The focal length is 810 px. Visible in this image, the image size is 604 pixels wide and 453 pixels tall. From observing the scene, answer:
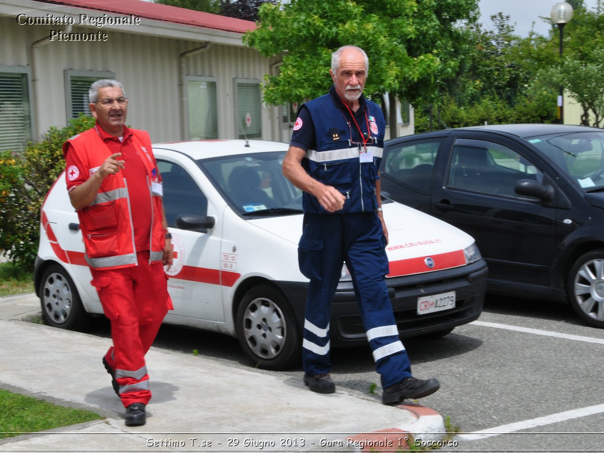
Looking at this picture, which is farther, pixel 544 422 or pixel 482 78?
pixel 482 78

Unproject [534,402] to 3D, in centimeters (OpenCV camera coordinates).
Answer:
(144, 109, 505)

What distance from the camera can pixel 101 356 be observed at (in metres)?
6.01

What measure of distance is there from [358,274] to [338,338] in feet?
2.72

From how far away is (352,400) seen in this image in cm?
491

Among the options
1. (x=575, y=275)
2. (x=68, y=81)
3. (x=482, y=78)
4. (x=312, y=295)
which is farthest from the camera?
(x=482, y=78)

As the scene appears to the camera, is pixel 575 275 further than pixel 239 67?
No

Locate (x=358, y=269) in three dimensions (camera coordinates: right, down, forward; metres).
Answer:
(0.34, 0.26, 4.87)

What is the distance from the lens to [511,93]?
32837mm

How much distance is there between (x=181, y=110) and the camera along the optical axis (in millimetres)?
16033

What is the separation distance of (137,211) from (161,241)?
228 millimetres

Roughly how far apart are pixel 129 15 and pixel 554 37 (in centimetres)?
2183

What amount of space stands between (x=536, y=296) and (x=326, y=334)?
9.84 ft

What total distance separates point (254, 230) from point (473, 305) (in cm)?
174

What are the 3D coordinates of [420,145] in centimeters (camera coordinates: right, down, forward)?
(123, -84, 849)

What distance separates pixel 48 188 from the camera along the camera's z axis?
9.57m

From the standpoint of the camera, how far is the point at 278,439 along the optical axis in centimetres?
420

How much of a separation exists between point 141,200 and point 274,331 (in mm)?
1569

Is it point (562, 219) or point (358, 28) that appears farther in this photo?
point (358, 28)

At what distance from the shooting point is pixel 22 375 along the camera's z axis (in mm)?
5427

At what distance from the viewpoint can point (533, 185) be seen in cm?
730

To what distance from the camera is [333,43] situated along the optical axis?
13.8 meters

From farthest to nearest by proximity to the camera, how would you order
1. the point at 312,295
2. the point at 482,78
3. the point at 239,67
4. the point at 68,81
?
the point at 482,78, the point at 239,67, the point at 68,81, the point at 312,295
